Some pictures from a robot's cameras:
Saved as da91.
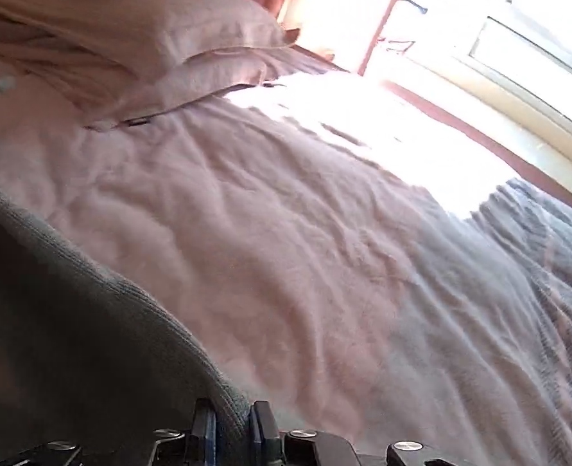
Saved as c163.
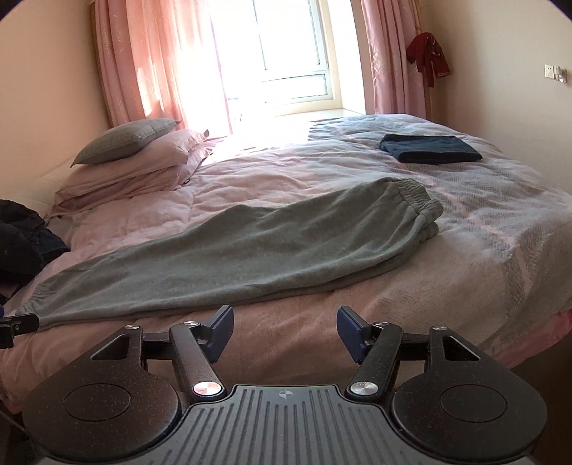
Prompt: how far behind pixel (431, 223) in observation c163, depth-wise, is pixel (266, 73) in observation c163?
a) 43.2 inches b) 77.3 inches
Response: b)

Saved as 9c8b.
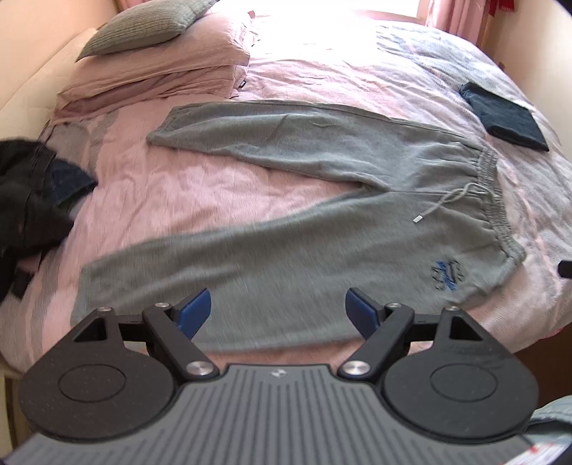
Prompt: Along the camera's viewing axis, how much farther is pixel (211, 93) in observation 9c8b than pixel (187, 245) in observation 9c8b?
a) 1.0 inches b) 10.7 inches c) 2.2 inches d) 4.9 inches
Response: b)

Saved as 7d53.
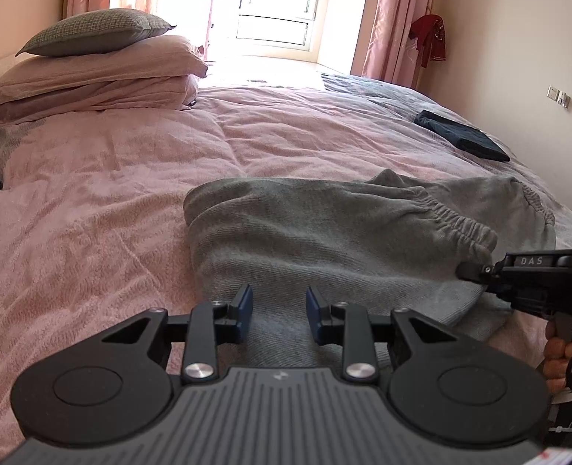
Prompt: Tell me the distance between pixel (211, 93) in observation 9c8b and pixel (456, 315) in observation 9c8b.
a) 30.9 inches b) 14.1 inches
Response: a)

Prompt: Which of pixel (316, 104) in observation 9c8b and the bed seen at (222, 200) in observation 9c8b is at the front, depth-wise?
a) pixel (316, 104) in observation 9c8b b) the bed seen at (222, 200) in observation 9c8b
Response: b)

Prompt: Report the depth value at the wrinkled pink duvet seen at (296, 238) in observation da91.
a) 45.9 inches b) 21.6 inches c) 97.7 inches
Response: b)

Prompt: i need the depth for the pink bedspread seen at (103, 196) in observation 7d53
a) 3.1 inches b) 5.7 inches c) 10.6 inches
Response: c)

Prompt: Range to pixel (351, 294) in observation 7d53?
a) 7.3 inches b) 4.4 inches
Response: a)

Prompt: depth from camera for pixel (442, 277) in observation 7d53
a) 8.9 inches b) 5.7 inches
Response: a)

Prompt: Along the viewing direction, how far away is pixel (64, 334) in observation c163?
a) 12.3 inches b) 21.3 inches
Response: a)

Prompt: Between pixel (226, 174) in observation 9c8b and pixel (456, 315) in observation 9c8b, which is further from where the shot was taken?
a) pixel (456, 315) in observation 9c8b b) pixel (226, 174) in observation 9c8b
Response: b)

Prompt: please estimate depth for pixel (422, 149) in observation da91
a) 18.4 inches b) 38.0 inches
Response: b)

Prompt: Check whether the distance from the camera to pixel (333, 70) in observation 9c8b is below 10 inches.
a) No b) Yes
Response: a)

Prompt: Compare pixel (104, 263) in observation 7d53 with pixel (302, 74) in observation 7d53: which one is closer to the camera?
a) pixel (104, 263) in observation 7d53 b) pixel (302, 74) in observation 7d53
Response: a)

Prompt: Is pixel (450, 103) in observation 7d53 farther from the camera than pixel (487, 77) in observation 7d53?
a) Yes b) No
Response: a)

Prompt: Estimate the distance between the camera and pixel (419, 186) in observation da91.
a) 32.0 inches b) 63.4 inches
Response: a)

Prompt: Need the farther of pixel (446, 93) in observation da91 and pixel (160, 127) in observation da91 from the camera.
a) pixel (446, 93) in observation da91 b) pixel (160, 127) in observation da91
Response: a)

